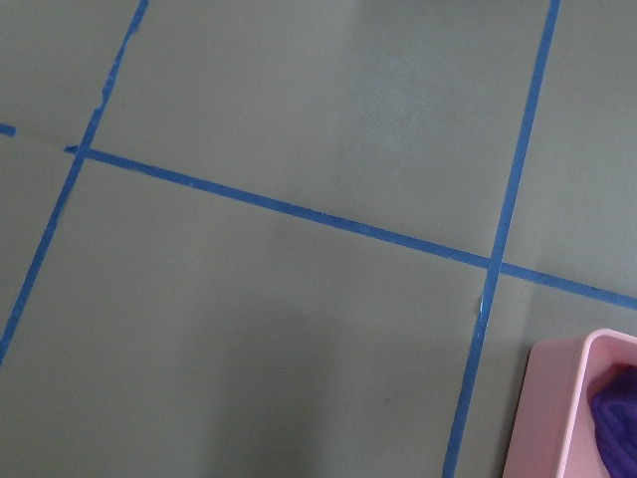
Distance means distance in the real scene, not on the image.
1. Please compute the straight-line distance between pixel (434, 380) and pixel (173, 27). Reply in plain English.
I get 42.2 cm.
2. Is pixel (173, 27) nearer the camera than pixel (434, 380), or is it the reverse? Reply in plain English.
Pixel (434, 380).
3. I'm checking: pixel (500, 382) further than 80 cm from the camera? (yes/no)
no
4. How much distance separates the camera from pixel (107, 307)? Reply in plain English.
It's roughly 41.6 cm from the lens.
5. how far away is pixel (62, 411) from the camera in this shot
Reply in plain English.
Around 40.1 cm.
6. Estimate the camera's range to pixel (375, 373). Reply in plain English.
It's roughly 40.0 cm from the lens.
